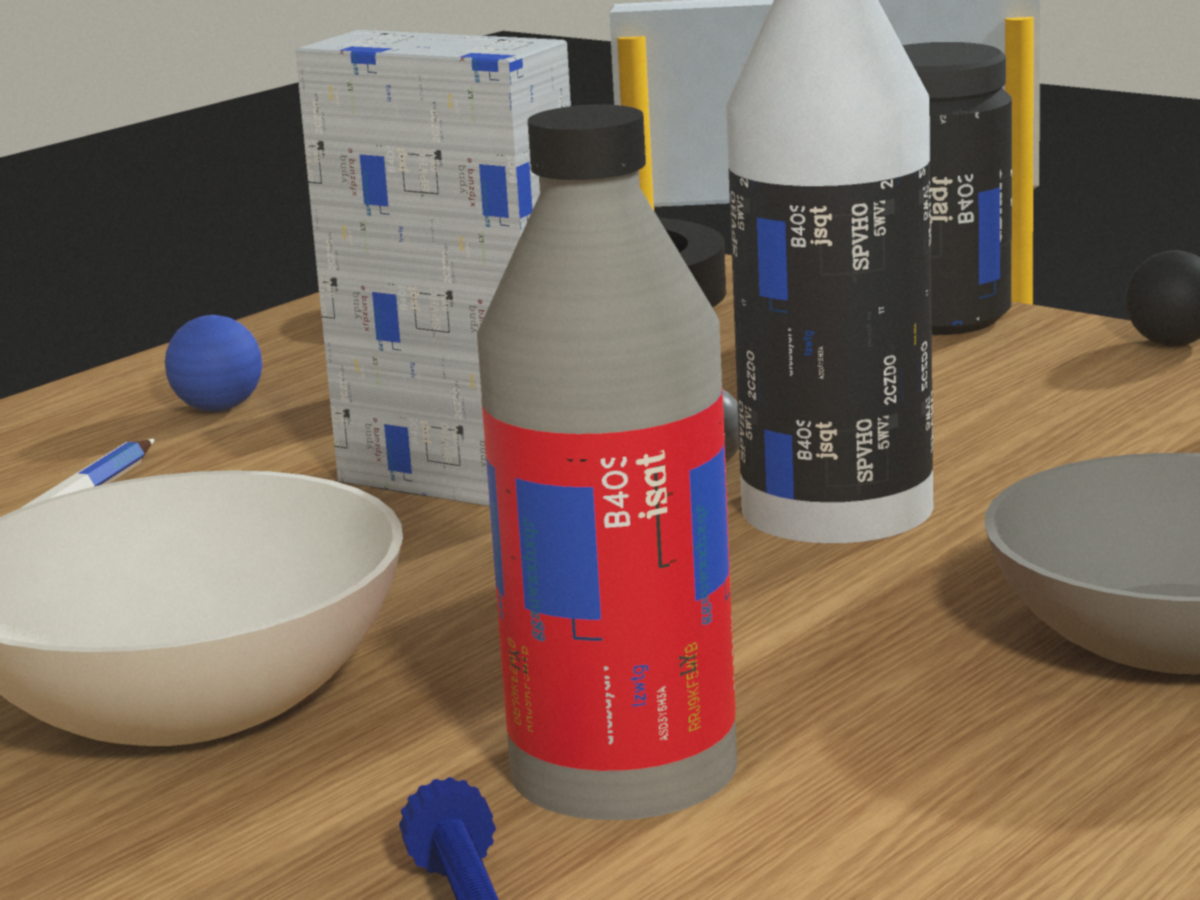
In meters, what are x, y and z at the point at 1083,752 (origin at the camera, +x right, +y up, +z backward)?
(0.135, -0.085, -0.681)

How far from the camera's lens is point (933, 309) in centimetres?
104.2

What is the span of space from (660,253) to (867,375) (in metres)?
0.205

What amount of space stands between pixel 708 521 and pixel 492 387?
0.222 ft

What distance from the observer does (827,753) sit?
2.261 feet

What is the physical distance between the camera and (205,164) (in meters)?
5.712

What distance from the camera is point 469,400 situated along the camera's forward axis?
875 mm

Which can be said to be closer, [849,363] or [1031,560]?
[1031,560]

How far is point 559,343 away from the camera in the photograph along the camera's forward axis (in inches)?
24.31

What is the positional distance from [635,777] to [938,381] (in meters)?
0.380

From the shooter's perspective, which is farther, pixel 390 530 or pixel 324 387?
pixel 324 387

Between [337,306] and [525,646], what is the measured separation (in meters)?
0.272

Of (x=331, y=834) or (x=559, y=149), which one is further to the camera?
(x=331, y=834)

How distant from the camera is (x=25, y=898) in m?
0.637

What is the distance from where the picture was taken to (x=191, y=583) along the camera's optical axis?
789mm

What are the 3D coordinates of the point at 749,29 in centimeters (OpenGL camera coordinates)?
(14.7, 41.3, -239.2)

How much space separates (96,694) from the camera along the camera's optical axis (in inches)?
26.57
